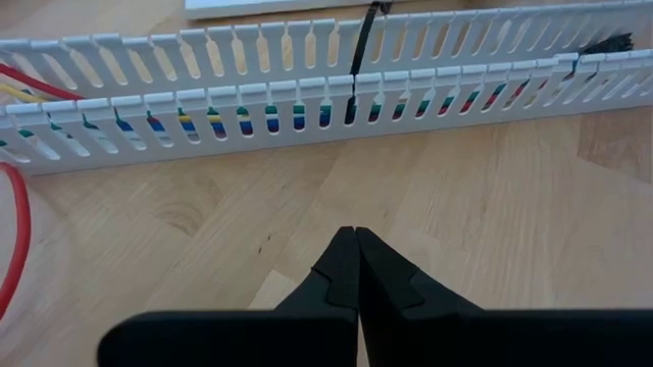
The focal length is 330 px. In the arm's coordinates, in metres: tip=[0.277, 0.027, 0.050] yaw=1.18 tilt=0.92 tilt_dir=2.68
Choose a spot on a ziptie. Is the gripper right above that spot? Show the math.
Ziptie: pixel (359, 51)
Spot straight below the gripper: (339, 291)
Gap right in the picture ≈ 0.010 m
Gap up in the picture ≈ 0.126 m
Picture right, in the arm's axes = (cos(yaw), sin(yaw)) = (cos(1.18), sin(1.18)) = (0.381, 0.925)
Picture up, in the arm's axes = (-sin(yaw), cos(yaw)) = (-0.925, 0.381)
Move = gap right × picture right + gap up × picture up = 0.010 × (0.381, 0.925) + 0.126 × (-0.925, 0.381) = (-0.113, 0.057) m
New position = tip + move = (0.277, 0.027) + (-0.113, 0.057) = (0.164, 0.084) m
Length of the move = √((-0.113)² + 0.057²) = 0.127 m
Lined up (within 0.02 m)? 0.127 ≥ 0.02, so no
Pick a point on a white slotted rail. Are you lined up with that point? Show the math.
White slotted rail: pixel (305, 102)
Spot straight below the gripper: (339, 291)
Gap right in the picture ≈ -0.020 m
Gap up in the picture ≈ 0.086 m
Picture right, in the arm's axes = (cos(yaw), sin(yaw)) = (cos(1.18), sin(1.18)) = (0.381, 0.925)
Picture up, in the arm's axes = (-sin(yaw), cos(yaw)) = (-0.925, 0.381)
Move = gap right × picture right + gap up × picture up = -0.020 × (0.381, 0.925) + 0.086 × (-0.925, 0.381) = (-0.087, 0.014) m
New position = tip + move = (0.277, 0.027) + (-0.087, 0.014) = (0.190, 0.041) m
Length of the move = √((-0.087)² + 0.014²) = 0.088 m
Lined up (within 0.02 m)? 0.088 ≥ 0.02, so no
